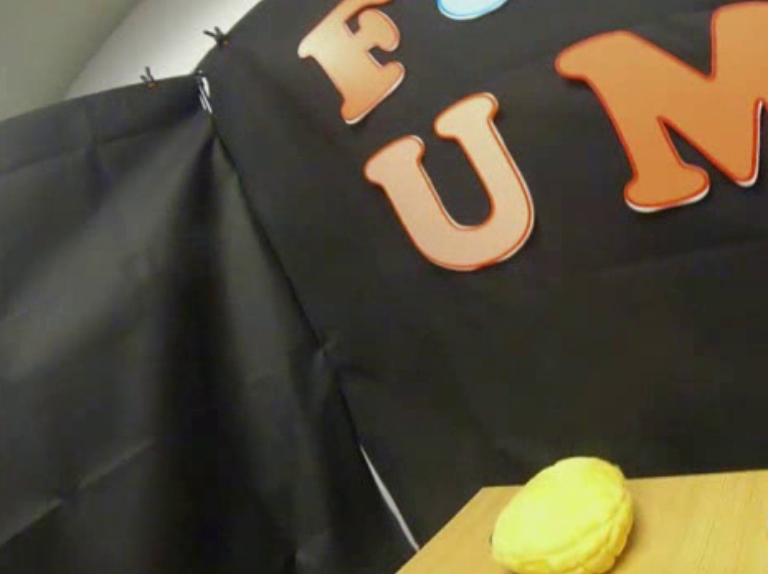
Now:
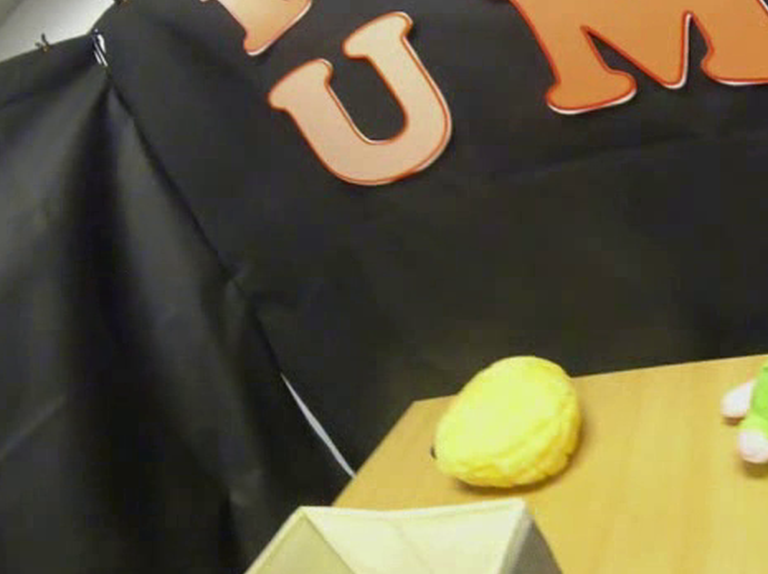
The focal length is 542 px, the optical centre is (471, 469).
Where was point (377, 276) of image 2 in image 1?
[460, 361]
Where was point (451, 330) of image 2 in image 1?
[525, 422]
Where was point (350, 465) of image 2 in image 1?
[416, 541]
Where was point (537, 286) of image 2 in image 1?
[609, 383]
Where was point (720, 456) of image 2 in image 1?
[760, 567]
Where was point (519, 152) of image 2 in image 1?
[598, 247]
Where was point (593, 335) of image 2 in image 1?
[657, 439]
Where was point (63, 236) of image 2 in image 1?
[164, 286]
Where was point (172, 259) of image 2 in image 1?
[268, 323]
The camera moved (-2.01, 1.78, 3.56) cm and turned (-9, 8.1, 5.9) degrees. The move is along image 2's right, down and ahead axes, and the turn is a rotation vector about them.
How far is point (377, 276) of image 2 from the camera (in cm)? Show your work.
In image 1: (460, 361)
Lens distortion: too large to triangulate
Estimated depth ≈ 83.2 cm
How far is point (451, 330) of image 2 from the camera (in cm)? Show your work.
In image 1: (525, 422)
Lens distortion: too large to triangulate
Estimated depth ≈ 85.3 cm
